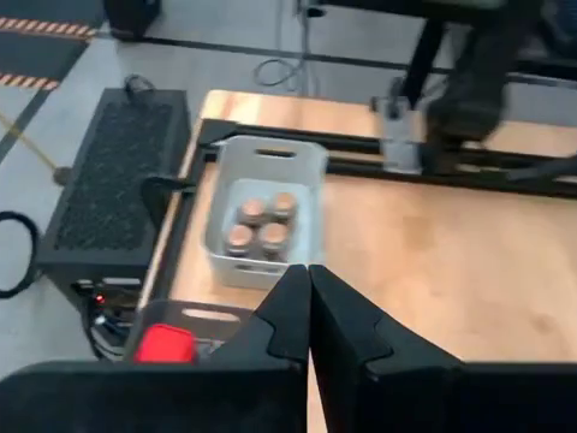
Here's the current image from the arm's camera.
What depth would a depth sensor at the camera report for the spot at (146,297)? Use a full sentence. The estimated depth of the spot at (146,297) from the camera is 45.1 cm.
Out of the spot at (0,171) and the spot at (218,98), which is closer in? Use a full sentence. Between the spot at (218,98) and the spot at (0,171), the nearer to the camera turns out to be the spot at (218,98).
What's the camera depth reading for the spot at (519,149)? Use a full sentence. Measured from the camera, the spot at (519,149) is 68.3 cm away.
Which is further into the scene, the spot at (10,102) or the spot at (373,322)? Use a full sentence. Between the spot at (10,102) and the spot at (373,322), the object deeper in the scene is the spot at (10,102).
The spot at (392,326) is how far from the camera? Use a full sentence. Along the camera's viewing axis, the spot at (392,326) is 7.0 cm out.
